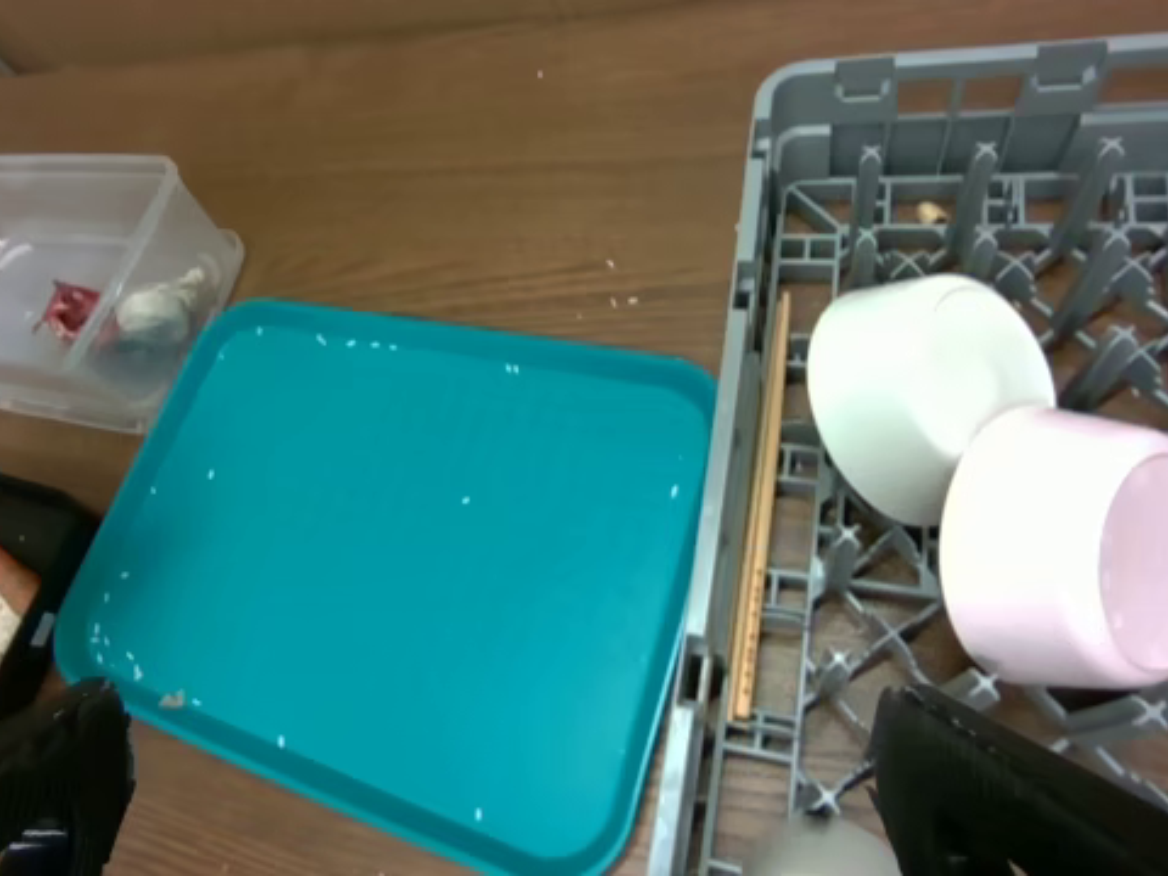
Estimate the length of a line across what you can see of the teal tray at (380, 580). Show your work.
Real size ≈ 31.1 cm
Opposite edges: (339, 808), (420, 323)
Apparent size = √((420 − 339)² + (808 − 323)²) = 492 px
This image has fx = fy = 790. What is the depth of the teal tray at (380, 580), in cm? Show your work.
Distance = focal length × real size ÷ apparent size = 790 × 31.1 ÷ 492 = 49.9 cm
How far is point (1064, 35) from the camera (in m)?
0.512
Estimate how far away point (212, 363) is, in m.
0.617
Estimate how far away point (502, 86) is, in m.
0.656
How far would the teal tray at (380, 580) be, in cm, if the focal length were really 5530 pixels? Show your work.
Distance = focal length × real size ÷ apparent size = 5530 × 31.1 ÷ 492 = 349.6 cm
